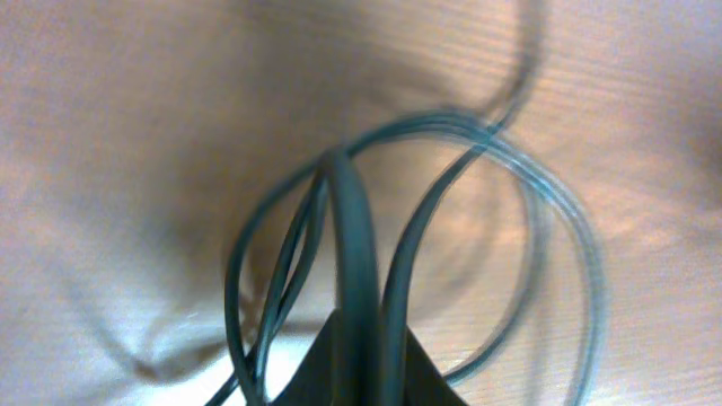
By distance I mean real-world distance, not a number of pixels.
As the crow flies, point (296, 263) to point (296, 280) is seven millimetres.
The direct distance between point (390, 252) and point (343, 82) works out to seventy-five millimetres.
From where the picture was taken, point (643, 98) is about two hundred seventeen millimetres away.
The distance from the camera to point (296, 280) comes out to one hundred forty-three millimetres.
From where the picture was taken, point (296, 263) is about one hundred forty-four millimetres away.
Measured from the camera, point (293, 56) is one hundred forty-seven millimetres away.
Point (343, 82) sits one hundred fifty-four millimetres from the camera.
Of point (390, 252) and point (665, 369), the camera is farther from point (665, 369).
